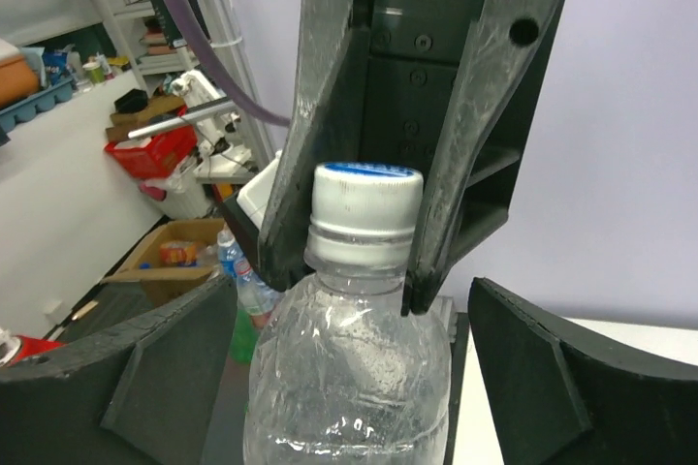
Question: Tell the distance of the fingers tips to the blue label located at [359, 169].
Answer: Measured from the fingertips, the blue label located at [359, 169] is 5.1 centimeters away.

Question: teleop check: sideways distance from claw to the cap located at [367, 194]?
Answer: Compared with the fingertips, the cap located at [367, 194] sits off to the side by 0.5 centimeters to the right.

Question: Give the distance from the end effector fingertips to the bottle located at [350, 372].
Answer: Measured from the fingertips, the bottle located at [350, 372] is 4.3 centimeters away.

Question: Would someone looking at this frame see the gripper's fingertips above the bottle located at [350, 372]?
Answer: Yes.

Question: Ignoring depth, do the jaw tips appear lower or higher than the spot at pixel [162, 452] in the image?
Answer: The jaw tips are higher in the image.

